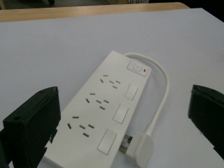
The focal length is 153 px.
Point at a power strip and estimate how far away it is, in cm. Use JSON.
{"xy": [107, 105], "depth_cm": 21.7}
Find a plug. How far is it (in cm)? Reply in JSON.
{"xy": [140, 148], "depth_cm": 17.5}
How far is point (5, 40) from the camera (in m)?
0.30
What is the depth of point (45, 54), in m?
0.29
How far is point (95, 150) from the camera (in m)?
0.17
